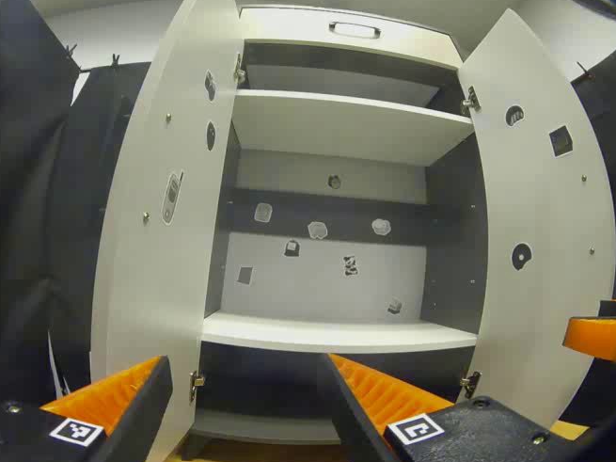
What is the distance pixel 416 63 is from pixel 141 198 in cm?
64.2

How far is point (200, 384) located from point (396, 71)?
78.5 centimetres

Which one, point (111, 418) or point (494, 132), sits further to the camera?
point (494, 132)

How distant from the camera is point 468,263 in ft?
1.77

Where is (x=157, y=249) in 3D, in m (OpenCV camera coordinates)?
(-0.120, 0.019, 0.219)

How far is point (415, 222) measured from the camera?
0.75 m

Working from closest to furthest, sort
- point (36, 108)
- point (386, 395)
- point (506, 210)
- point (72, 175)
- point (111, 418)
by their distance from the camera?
point (111, 418) < point (386, 395) < point (506, 210) < point (36, 108) < point (72, 175)

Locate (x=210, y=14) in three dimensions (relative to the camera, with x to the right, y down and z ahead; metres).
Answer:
(-0.103, -0.302, 0.263)

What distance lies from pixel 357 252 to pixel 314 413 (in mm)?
427

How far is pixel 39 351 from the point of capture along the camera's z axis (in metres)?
0.56

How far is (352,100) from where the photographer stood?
493 mm

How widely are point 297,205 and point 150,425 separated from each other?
656 millimetres

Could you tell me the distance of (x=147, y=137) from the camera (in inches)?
7.05

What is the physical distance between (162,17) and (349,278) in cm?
167.0

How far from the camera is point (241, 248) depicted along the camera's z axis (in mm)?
697

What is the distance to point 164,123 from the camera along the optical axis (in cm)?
20.4

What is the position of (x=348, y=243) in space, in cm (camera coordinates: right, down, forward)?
(9.9, 3.4, 72.7)

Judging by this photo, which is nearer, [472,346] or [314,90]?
[472,346]

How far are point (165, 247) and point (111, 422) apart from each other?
0.614ft

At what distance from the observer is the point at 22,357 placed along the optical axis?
48.2cm

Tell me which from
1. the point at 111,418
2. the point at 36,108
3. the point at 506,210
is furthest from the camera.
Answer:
the point at 36,108

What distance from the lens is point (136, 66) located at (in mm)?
888

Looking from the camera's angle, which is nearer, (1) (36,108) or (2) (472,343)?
(2) (472,343)
